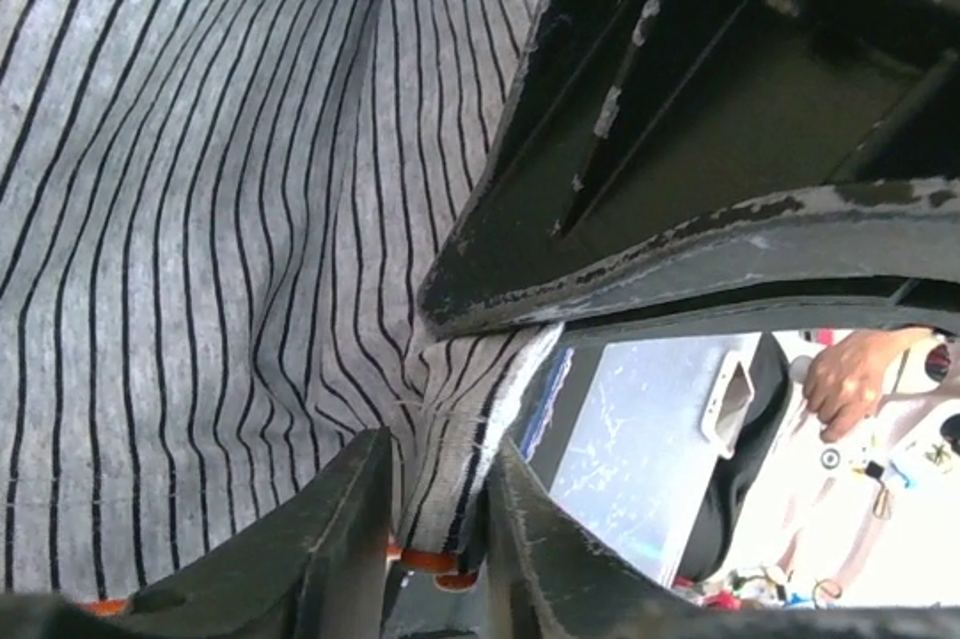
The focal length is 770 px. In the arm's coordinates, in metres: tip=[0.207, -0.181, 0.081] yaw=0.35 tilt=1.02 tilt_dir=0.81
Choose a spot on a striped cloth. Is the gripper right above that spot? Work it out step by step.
Striped cloth: pixel (148, 336)
Where the gripper would land: (404, 436)
Gap right in the image ≈ -0.017 m
Gap up in the image ≈ 0.012 m
Image right, in the arm's axes = (cos(yaw), sin(yaw)) = (cos(0.35), sin(0.35)) = (0.939, 0.343)
Image up, in the arm's axes = (-sin(yaw), cos(yaw)) = (-0.343, 0.939)
Move = gap right * image right + gap up * image up = -0.017 * (0.939, 0.343) + 0.012 * (-0.343, 0.939) = (-0.020, 0.005) m
Goal = tip + move = (0.207, -0.181) + (-0.020, 0.005) = (0.187, -0.176) m
Distance to move = sqrt((-0.020)^2 + 0.005^2) = 0.021 m
Lined up (within 0.02 m)? 0.021 >= 0.02, so no
